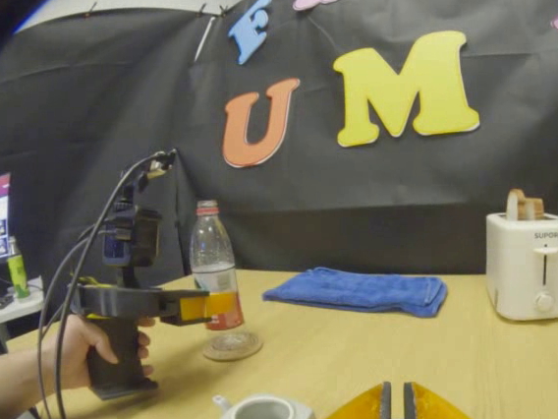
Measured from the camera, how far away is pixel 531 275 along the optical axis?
307 millimetres

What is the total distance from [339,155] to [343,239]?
24.2 centimetres

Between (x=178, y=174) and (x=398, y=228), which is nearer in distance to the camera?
(x=398, y=228)

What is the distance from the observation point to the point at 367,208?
2.354 feet

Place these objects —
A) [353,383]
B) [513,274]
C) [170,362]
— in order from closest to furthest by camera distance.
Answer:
[353,383] < [513,274] < [170,362]

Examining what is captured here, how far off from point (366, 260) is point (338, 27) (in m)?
0.798

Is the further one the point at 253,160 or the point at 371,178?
the point at 253,160

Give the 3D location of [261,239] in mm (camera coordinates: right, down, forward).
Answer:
(-54, 101, 961)

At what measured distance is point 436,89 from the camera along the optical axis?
23.78 inches

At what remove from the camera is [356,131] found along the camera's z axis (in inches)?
29.89

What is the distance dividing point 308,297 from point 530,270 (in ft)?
1.310

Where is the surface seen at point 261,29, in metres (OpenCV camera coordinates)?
(-0.158, -0.813, 1.082)

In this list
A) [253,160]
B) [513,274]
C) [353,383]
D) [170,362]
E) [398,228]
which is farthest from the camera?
[253,160]

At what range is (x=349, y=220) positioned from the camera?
753 millimetres

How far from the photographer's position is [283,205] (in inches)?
35.11

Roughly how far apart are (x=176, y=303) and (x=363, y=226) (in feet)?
1.736

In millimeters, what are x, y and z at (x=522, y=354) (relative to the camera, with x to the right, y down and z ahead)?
(266, 191, 241)

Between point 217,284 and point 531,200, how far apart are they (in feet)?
1.632

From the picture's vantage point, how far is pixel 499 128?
0.502 metres

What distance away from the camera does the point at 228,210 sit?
105.4 centimetres

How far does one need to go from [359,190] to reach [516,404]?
628mm

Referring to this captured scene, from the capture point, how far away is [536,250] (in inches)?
11.81
